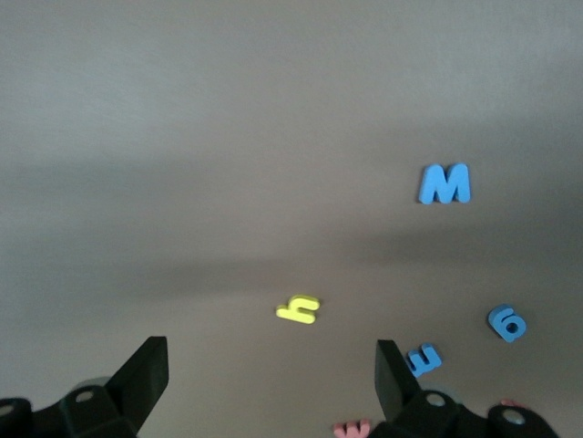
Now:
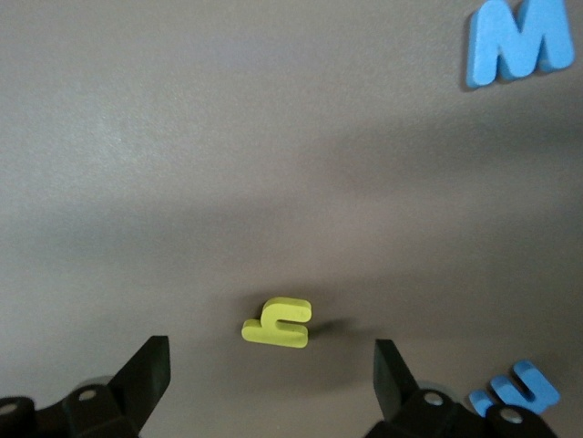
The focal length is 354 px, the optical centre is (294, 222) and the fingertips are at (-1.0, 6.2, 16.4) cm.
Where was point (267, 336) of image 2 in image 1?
[291, 315]
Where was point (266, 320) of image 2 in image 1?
[291, 307]
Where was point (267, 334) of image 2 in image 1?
[291, 314]
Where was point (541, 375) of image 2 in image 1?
[434, 351]
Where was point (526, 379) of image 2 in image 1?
[426, 352]
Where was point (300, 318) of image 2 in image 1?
[311, 307]
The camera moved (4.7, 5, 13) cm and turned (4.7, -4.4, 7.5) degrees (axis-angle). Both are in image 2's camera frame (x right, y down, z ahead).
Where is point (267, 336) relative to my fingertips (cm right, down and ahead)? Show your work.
Same point in image 1: (291, 315)
Lens distortion: small
With the camera's turn undone = (291, 315) rotated by (-4.7, 4.4, -7.5) degrees = (333, 345)
Shift in x = 333 − 267 = 66 px
Pixels from centre = 333 − 294 = 39 px
Depth = (focal length × move right − pixels from centre × move ahead) ÷ shift = (354 × 4.7 − 39 × 13) ÷ 66 = (1663.8 − 507) ÷ 66 = 1156.8 ÷ 66 = 17.5 cm
Right of the camera = (x − centre x) × depth ÷ focal length = (267 − 294) × 17.5 ÷ 354 = -1.3 cm
Down from the camera = (y − centre y) × depth ÷ focal length = (336 − 222) × 17.5 ÷ 354 = 5.6 cm
Offset = (right, down, depth) − fingertips = (-1.3, 5.6, 17.5) − (-1.0, 6.2, 16.4) = (-0.3, -0.6, 1.1) cm
Between the fingers? maybe
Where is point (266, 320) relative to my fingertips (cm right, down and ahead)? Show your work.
Same point in image 1: (291, 307)
Lens distortion: small
With the camera's turn undone = (291, 307) rotated by (-4.7, 4.4, -7.5) degrees = (332, 337)
Shift in x = 332 − 266 = 66 px
Pixels from centre = 332 − 294 = 38 px
Depth = (focal length × move right − pixels from centre × move ahead) ÷ shift = (354 × 4.7 − 38 × 13) ÷ 66 = (1663.8 − 494) ÷ 66 = 1169.8 ÷ 66 = 17.7 cm
Right of the camera = (x − centre x) × depth ÷ focal length = (266 − 294) × 17.7 ÷ 354 = -1.4 cm
Down from the camera = (y − centre y) × depth ÷ focal length = (320 − 222) × 17.7 ÷ 354 = 4.9 cm
Offset = (right, down, depth) − fingertips = (-1.4, 4.9, 17.7) − (-1.0, 6.2, 16.4) = (-0.4, -1.3, 1.3) cm
Between the fingers? maybe
